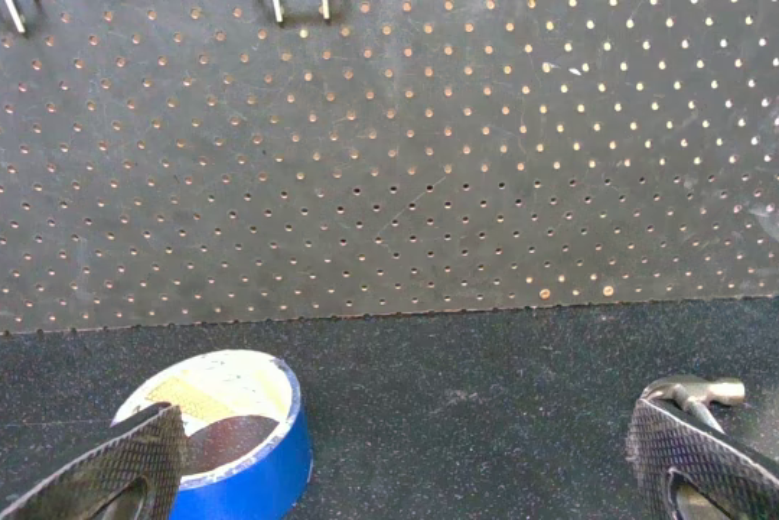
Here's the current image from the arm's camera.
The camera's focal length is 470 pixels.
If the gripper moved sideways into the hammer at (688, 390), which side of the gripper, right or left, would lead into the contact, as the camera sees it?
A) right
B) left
A
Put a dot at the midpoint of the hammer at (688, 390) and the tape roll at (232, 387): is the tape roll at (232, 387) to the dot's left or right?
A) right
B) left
B
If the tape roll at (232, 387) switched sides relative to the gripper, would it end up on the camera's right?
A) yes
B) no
A
